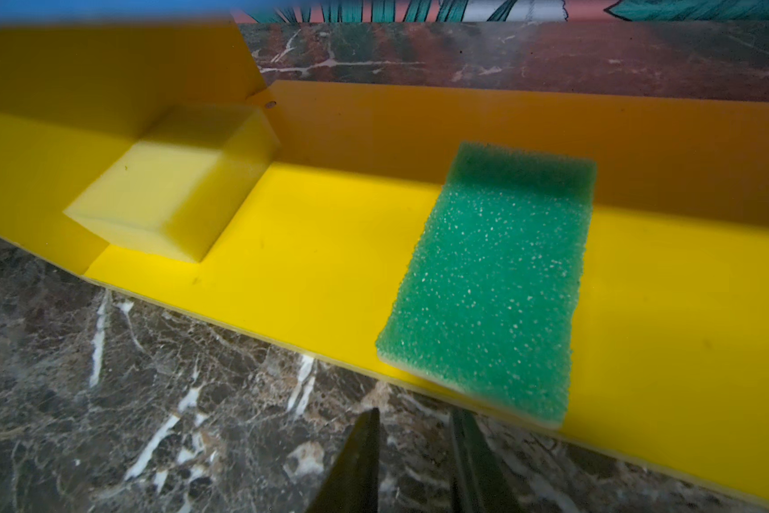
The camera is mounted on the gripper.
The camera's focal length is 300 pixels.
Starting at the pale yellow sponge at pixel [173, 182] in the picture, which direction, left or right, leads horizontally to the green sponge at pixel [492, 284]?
right
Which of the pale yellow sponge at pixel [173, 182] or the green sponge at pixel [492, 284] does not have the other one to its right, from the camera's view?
the green sponge
